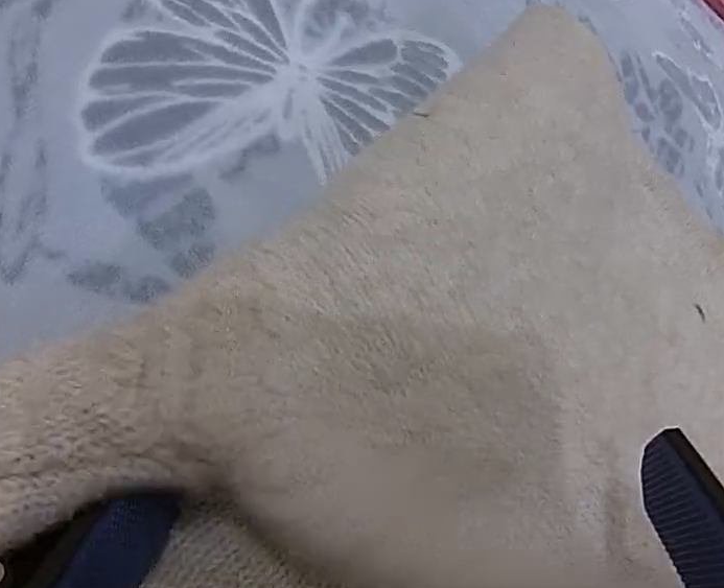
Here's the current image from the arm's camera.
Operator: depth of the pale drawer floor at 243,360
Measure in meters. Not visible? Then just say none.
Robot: none
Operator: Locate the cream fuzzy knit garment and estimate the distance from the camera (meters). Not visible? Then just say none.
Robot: 409,375, 0.138 meters
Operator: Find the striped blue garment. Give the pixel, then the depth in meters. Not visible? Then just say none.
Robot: none
